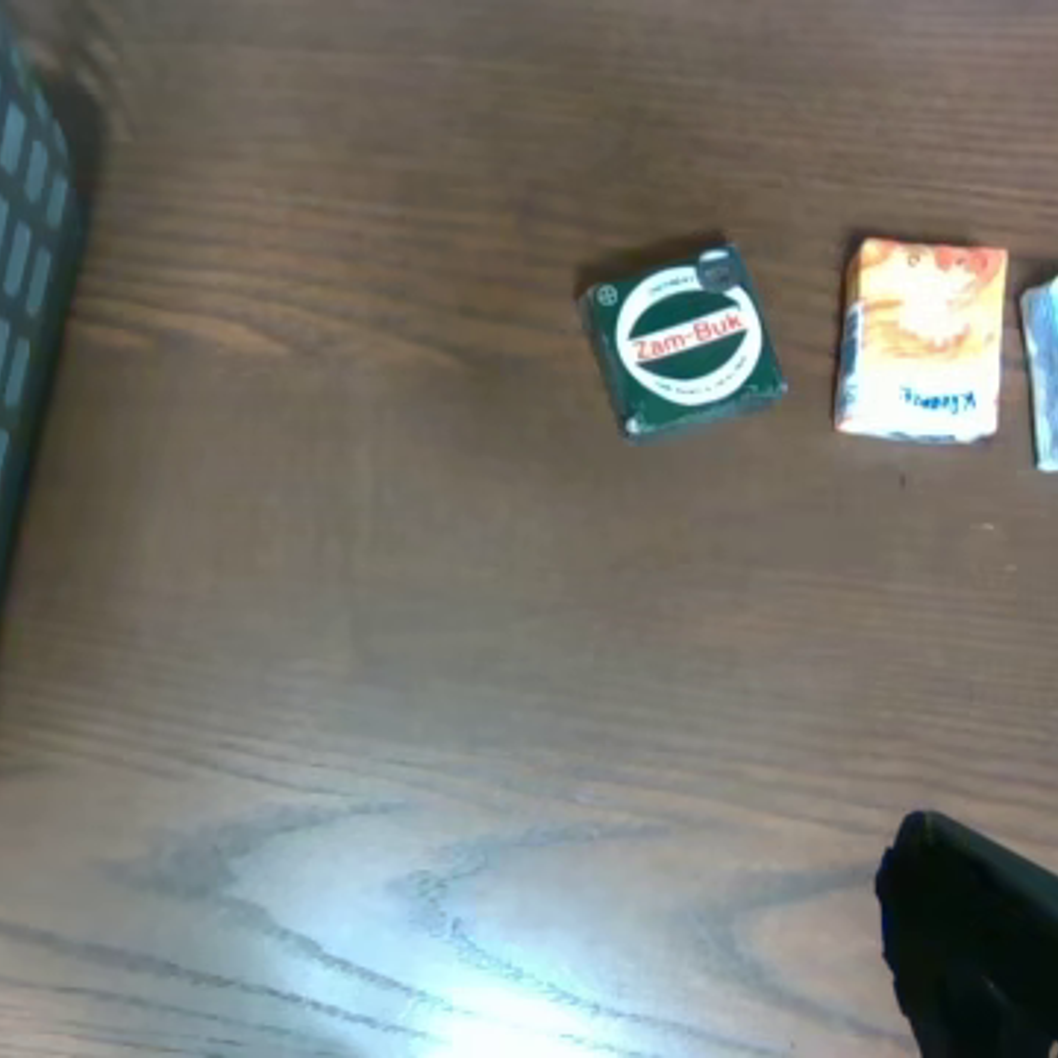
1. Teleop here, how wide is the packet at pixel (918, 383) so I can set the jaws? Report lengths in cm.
The packet at pixel (918, 383): about 5.6 cm.
